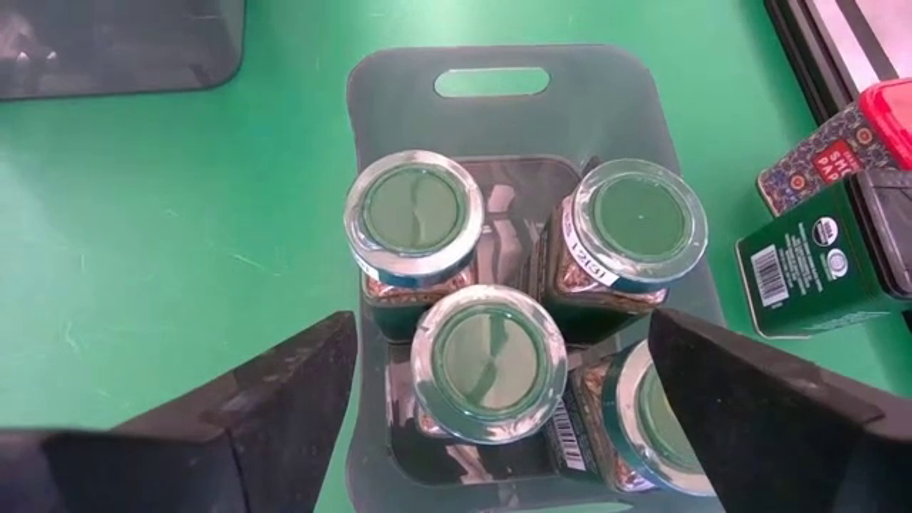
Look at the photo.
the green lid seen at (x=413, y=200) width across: 0.032 meters
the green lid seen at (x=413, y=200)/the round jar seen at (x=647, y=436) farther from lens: the green lid
